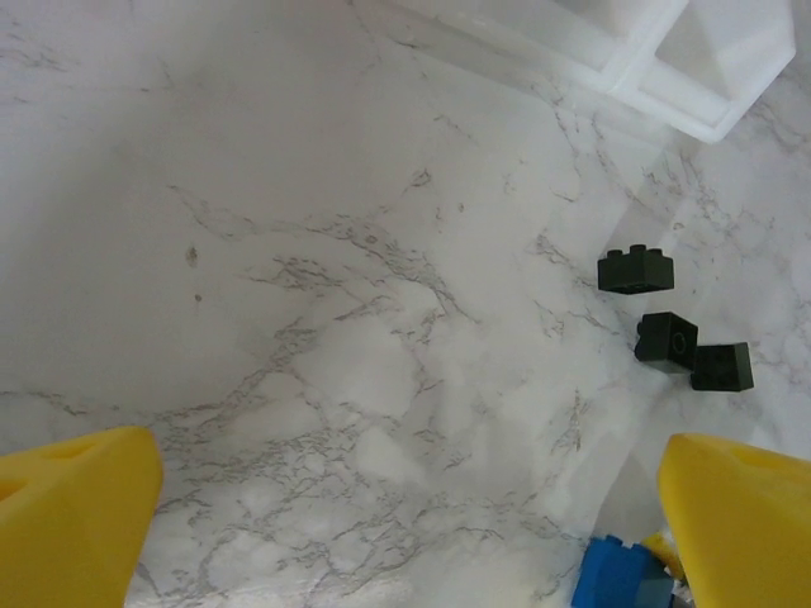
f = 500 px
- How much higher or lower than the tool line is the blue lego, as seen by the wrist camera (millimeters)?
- Should be 177 mm down.
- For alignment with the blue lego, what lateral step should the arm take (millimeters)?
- Approximately 110 mm to the right.
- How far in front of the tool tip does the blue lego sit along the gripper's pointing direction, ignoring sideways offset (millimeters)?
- Around 85 mm forward.
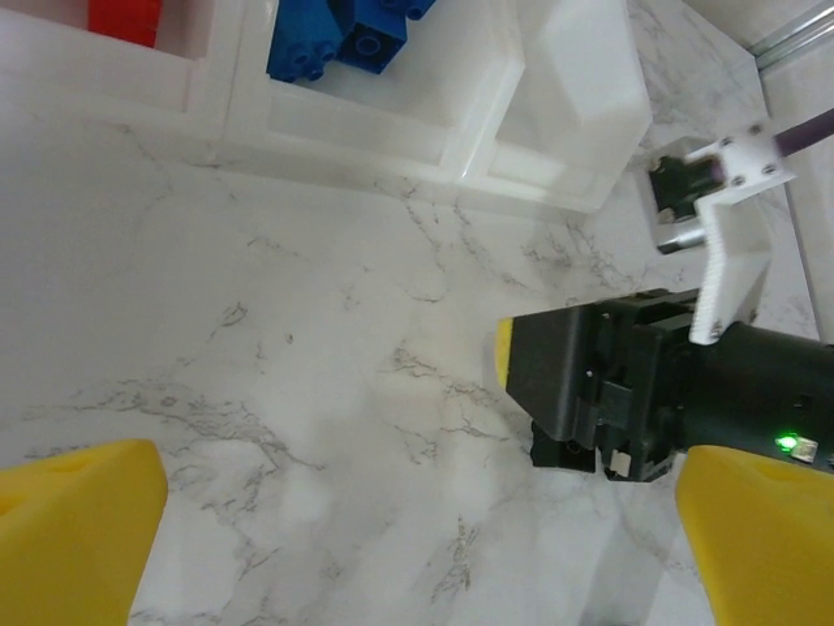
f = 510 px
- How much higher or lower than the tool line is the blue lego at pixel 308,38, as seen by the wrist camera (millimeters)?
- Should be 67 mm up.
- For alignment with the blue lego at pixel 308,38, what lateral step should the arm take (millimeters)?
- Approximately 55 mm to the left.
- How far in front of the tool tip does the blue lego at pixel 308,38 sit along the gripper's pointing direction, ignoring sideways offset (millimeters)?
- Around 199 mm forward.
